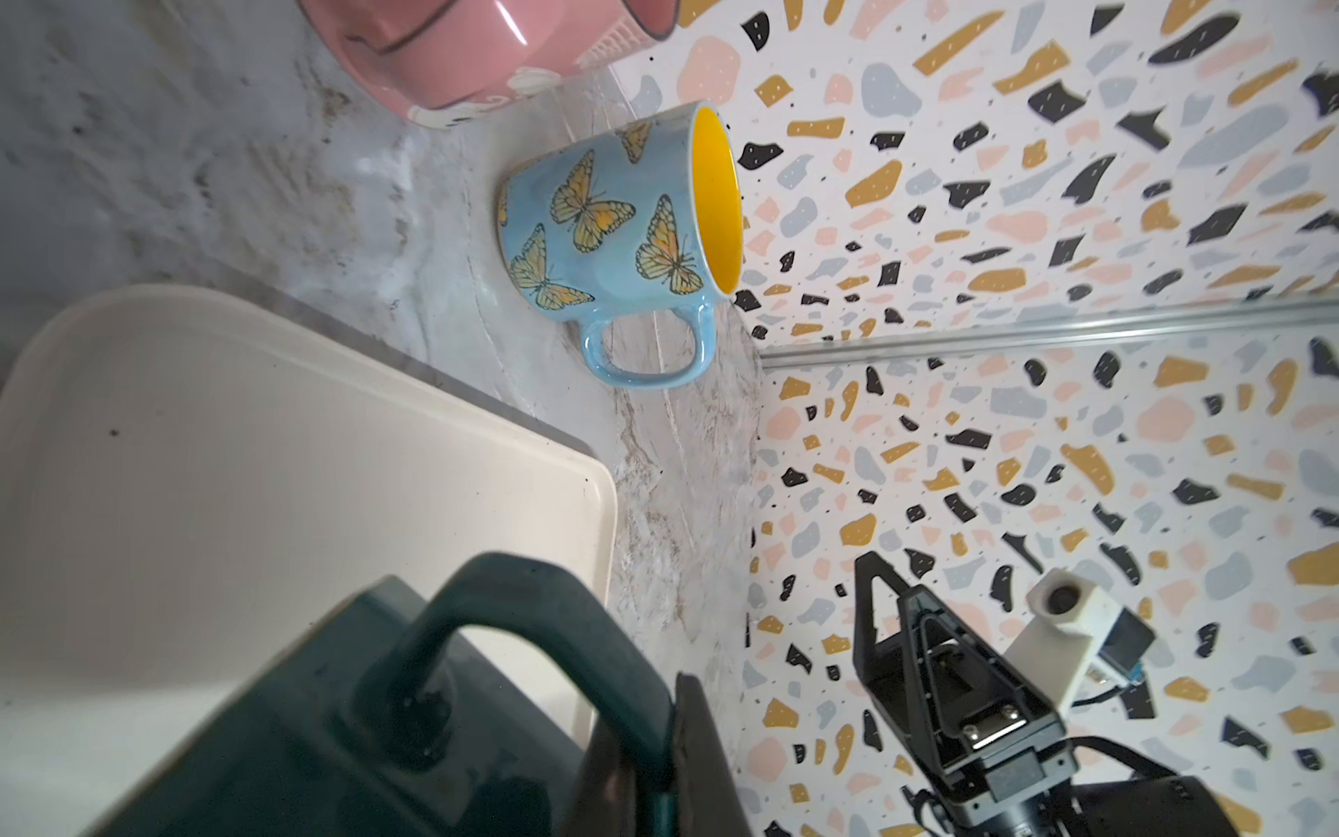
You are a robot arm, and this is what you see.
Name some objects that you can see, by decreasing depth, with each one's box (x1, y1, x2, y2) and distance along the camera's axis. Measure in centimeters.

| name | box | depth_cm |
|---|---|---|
| blue butterfly mug | [497, 103, 743, 389] | 21.4 |
| white tray | [0, 286, 616, 835] | 14.0 |

